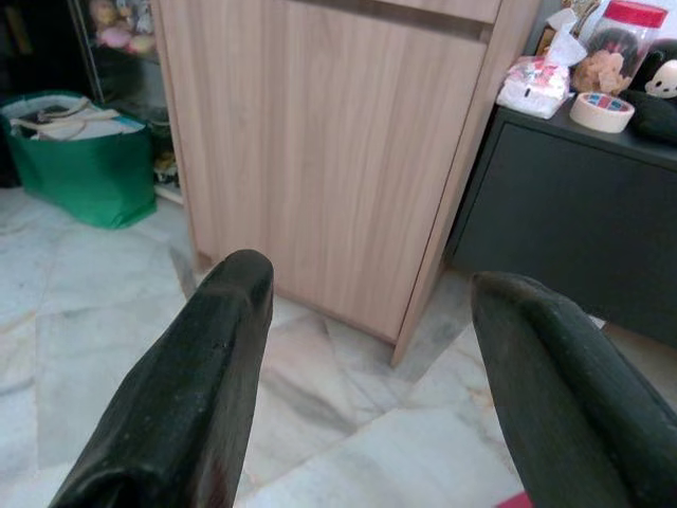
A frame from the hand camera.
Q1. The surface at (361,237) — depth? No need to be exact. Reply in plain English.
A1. The surface at (361,237) is at a depth of 81 centimeters.

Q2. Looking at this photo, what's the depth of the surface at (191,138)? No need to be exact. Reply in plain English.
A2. The distance between the lens and the surface at (191,138) is 86 centimeters.

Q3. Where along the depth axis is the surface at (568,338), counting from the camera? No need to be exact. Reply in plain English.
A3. The estimated depth of the surface at (568,338) from the camera is 7 centimeters.

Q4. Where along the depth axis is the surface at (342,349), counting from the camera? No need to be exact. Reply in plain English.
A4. Relative to the camera, the surface at (342,349) sits at a depth of 101 centimeters.

